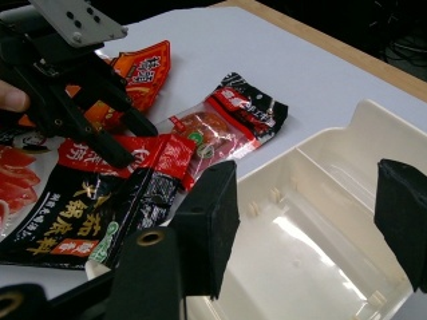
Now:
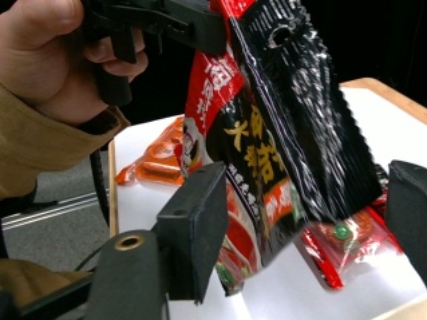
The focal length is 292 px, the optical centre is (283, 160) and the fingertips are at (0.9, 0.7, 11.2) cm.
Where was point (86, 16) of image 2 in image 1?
out of view
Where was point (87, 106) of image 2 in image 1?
out of view
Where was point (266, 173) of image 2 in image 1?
out of view
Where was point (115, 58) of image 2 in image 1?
out of view
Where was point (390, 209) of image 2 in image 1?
[47, 20]
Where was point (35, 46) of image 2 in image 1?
out of view
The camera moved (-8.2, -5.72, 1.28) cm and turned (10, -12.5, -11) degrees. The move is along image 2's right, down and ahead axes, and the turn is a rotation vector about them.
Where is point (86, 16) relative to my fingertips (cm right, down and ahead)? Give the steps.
Same point in image 1: out of view, so can't triangulate
Depth ≈ 18.6 cm
Right of the camera ≈ -12.7 cm
Down from the camera ≈ -9.3 cm
From the fingertips = (right, down, depth) - fingertips = (-12.7, -9.3, 18.6) - (0.9, 0.7, 11.2) = (-13.6, -10.0, 7.4) cm
Between the fingers? no
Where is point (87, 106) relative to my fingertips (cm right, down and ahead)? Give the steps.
Same point in image 1: out of view, so can't triangulate
Depth ≈ 25.7 cm
Right of the camera ≈ -17.4 cm
Down from the camera ≈ -4.8 cm
From the fingertips = (right, down, depth) - fingertips = (-17.4, -4.8, 25.7) - (0.9, 0.7, 11.2) = (-18.3, -5.5, 14.5) cm
Between the fingers? no
